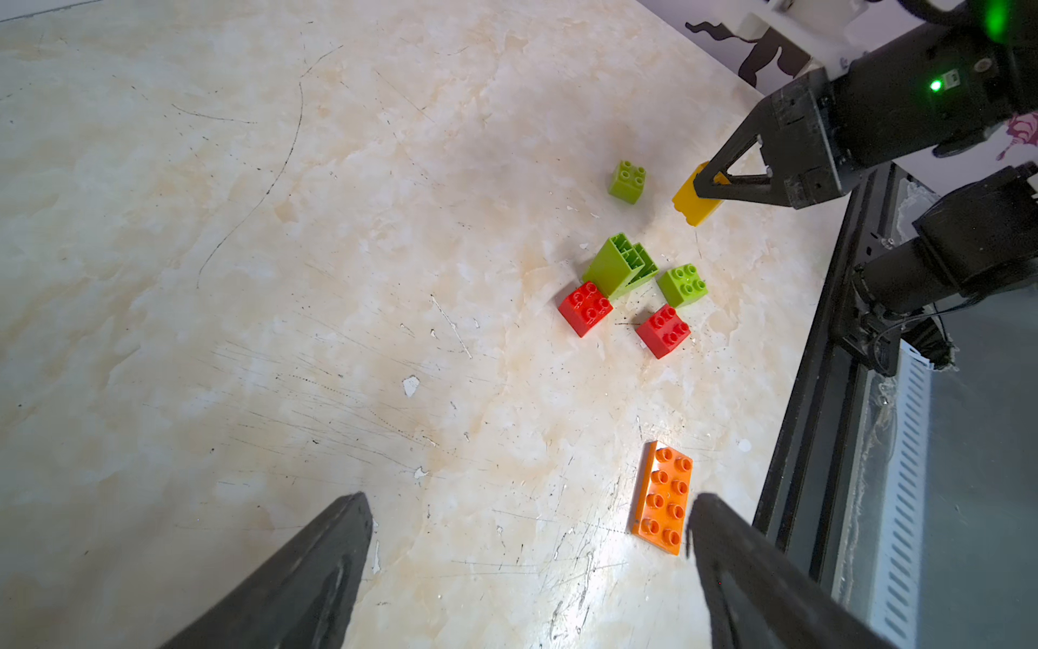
### what is distance between the lime green brick @ (618,262) and the narrow lime-green brick @ (683,287)
[cm] Digits only.
8.5

### need width of the lime green brick @ (618,262)
[cm] Digits only.
3.4

